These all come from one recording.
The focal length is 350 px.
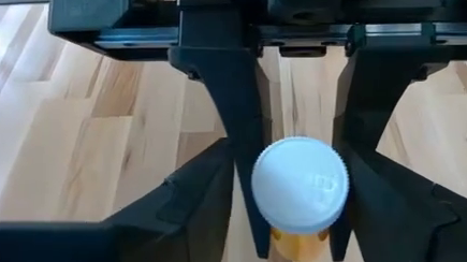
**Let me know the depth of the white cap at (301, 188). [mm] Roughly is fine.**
The depth is 83 mm.

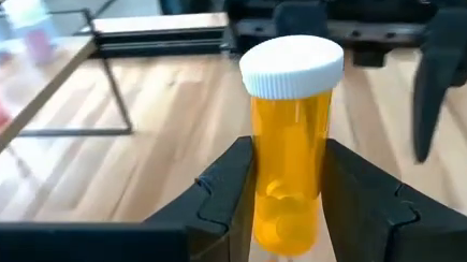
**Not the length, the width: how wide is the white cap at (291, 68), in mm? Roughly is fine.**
Probably around 26 mm.

